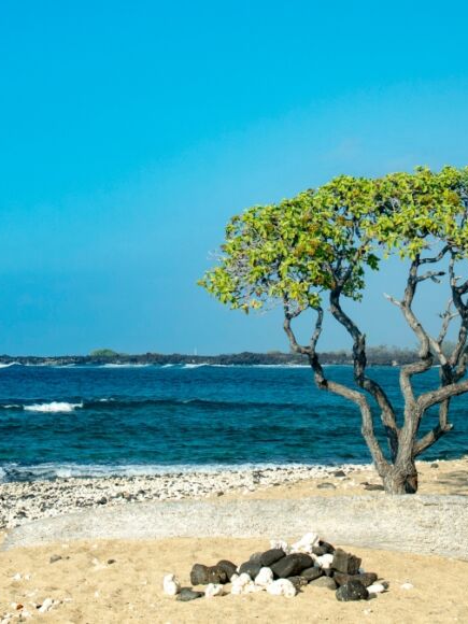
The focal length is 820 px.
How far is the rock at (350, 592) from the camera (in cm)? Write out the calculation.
Edges: (335, 593), (369, 593)
Actual size ≈ 36.6 cm
Apparent size = 369 - 335 = 34 px
Distance = focal length × actual size / apparent size = 820 × 36.6 / 34 = 882.7 cm
